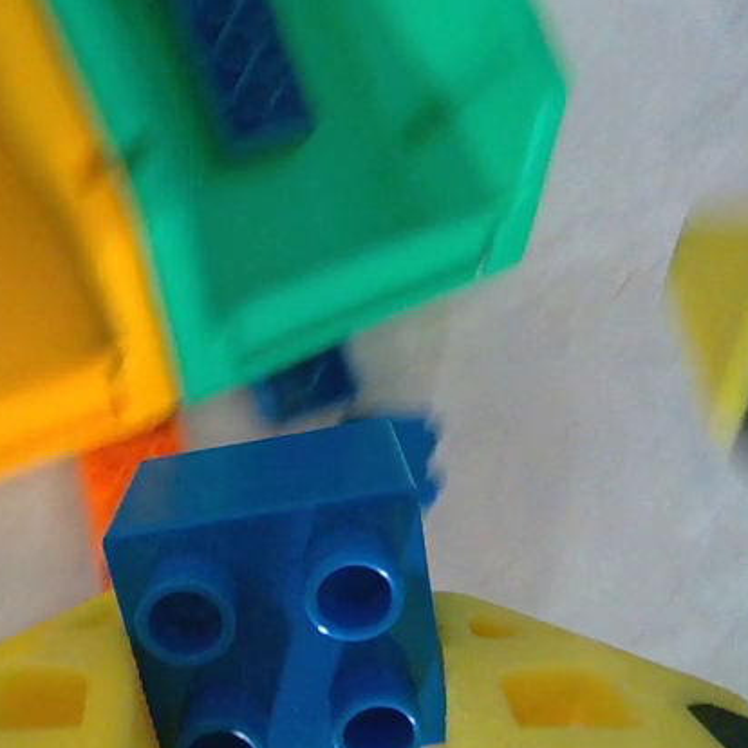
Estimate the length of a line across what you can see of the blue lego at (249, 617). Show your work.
Real size ≈ 3.0 cm
Endpoints: (132, 640), (429, 584)
Size in pixels = √((429 − 132)² + (640 − 584)²) = 302 px
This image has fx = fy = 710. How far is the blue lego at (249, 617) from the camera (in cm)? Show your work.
Distance = focal length × real size ÷ size in pixels = 710 × 3.0 ÷ 302 = 7.1 cm
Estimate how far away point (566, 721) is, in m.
0.069
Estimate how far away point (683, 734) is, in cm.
5.8
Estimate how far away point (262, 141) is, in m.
0.223
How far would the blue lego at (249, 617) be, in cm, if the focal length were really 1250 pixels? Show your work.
Distance = focal length × real size ÷ size in pixels = 1250 × 3.0 ÷ 302 = 12.4 cm
